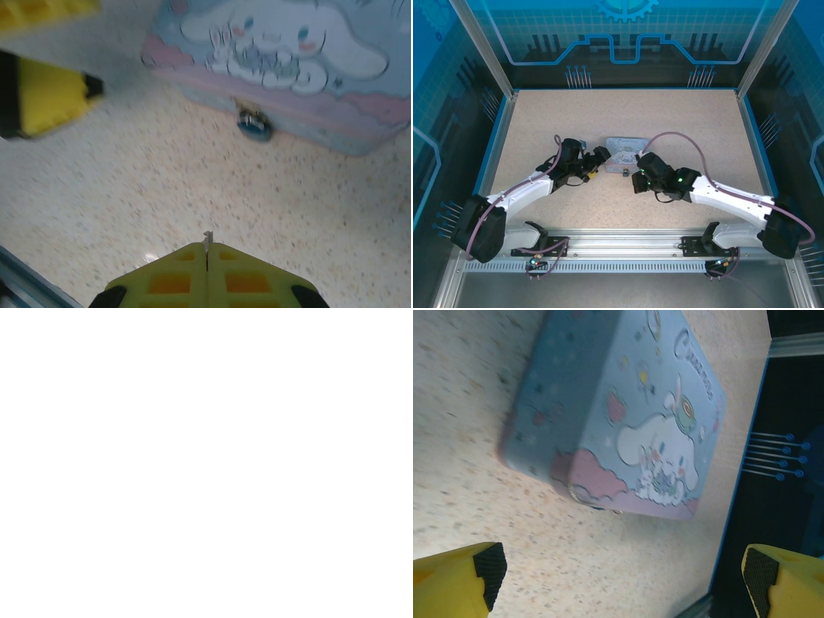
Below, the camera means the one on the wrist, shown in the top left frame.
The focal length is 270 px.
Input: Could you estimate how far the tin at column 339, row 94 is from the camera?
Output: Along the camera's viewing axis, the tin at column 339, row 94 is 143 mm out.
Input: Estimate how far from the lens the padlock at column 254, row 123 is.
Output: In camera coordinates, the padlock at column 254, row 123 has a depth of 194 mm.
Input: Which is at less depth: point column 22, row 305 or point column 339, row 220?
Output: Looking at point column 22, row 305 and point column 339, row 220, what sits nearer the lens is point column 339, row 220.
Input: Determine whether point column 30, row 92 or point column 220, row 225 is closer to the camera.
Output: Between point column 30, row 92 and point column 220, row 225, the one more in the foreground is point column 30, row 92.
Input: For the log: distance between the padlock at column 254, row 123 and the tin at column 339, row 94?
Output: The padlock at column 254, row 123 and the tin at column 339, row 94 are 64 mm apart.
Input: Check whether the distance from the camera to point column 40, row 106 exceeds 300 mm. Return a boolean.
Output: False
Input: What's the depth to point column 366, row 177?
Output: Measured from the camera, point column 366, row 177 is 197 mm away.
